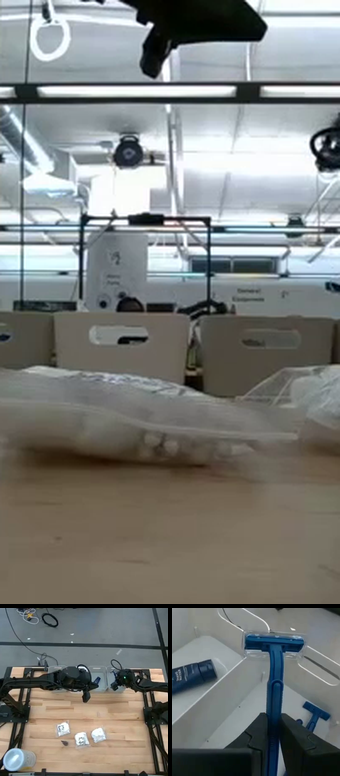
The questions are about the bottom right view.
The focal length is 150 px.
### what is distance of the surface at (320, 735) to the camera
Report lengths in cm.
19.8 centimeters

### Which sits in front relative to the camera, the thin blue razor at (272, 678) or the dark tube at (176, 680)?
The thin blue razor

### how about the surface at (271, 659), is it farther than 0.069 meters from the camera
Yes

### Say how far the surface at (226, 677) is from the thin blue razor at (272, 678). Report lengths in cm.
6.2 centimeters

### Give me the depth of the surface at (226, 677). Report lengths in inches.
5.7 inches

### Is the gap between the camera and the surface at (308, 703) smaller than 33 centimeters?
Yes

